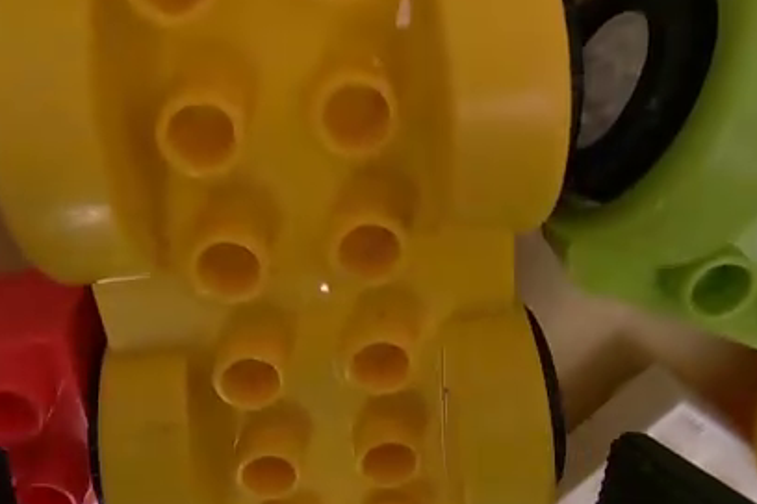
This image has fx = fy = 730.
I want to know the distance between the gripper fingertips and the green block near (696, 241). The green block near (696, 241) is located 55 millimeters from the end effector's fingertips.
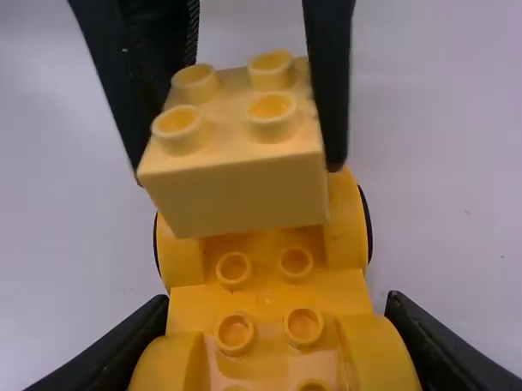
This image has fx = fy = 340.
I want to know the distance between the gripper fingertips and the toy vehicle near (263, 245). The toy vehicle near (263, 245) is located 20 millimeters from the end effector's fingertips.
